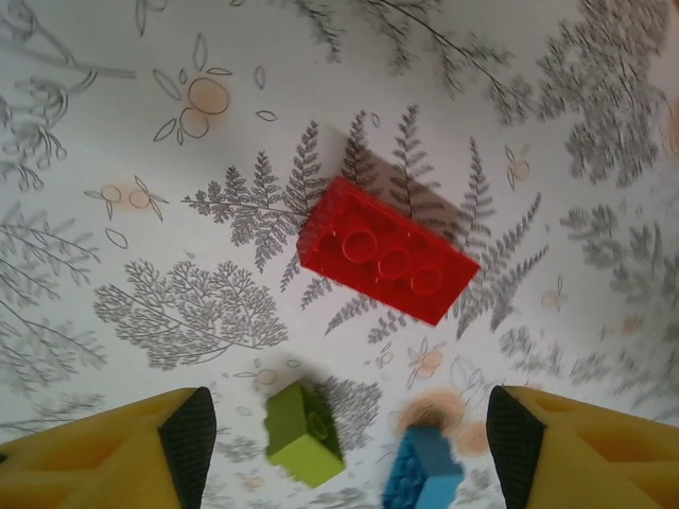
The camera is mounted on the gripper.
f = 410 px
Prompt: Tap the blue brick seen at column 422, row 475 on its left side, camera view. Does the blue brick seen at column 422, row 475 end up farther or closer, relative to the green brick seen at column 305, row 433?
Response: farther

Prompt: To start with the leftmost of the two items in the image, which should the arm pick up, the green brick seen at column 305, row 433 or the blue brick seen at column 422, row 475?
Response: the green brick

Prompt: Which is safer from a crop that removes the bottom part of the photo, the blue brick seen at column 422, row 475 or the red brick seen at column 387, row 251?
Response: the red brick

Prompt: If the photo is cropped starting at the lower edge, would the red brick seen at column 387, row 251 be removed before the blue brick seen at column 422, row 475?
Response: no

